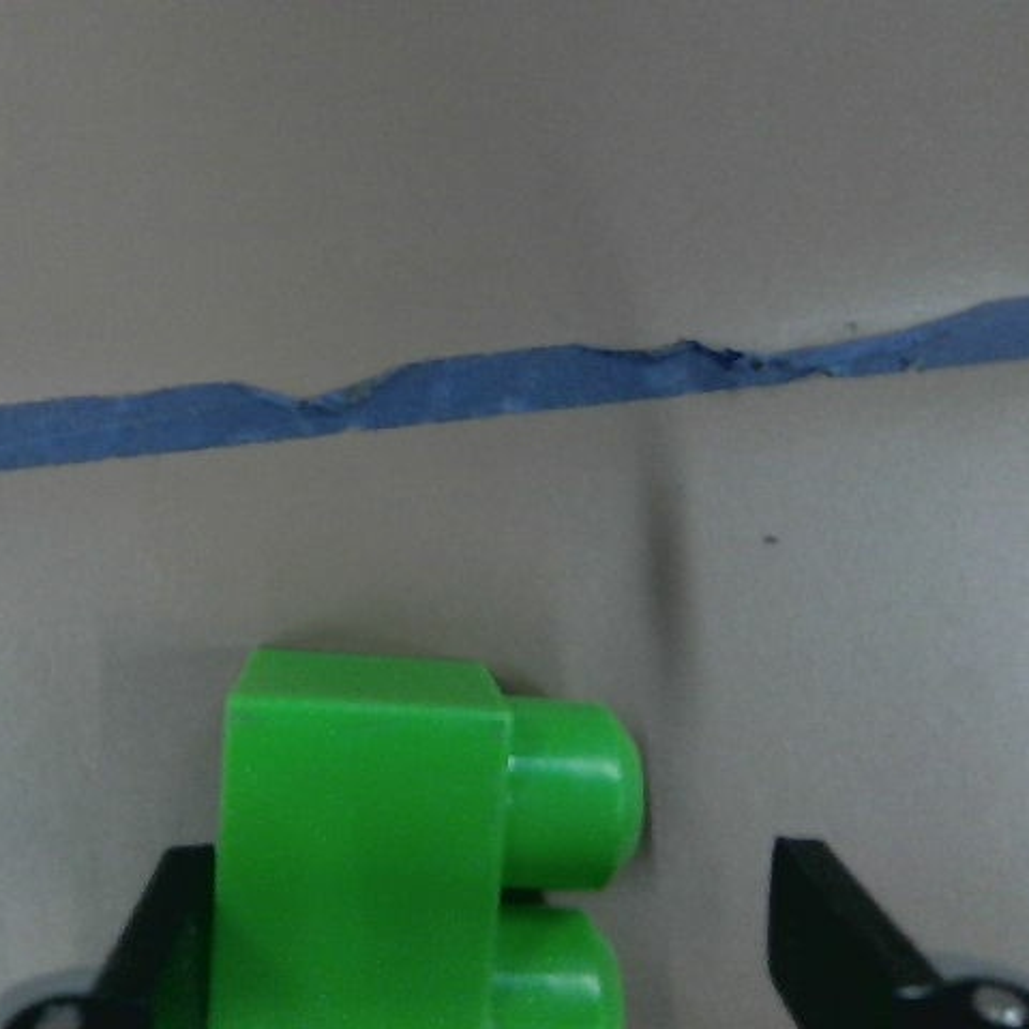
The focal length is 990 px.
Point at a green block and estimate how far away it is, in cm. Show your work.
Pixel: (395, 792)
Edges: (222, 837), (620, 863)
Size in the image = sqrt((620 - 222)**2 + (863 - 837)**2) = 399 px
Actual size ~ 5.5 cm
Distance = focal length * actual size / size in the image = 990 * 5.5 / 399 = 13.6 cm
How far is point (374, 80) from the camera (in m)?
0.155
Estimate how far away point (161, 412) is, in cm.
15.6
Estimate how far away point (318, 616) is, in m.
0.160
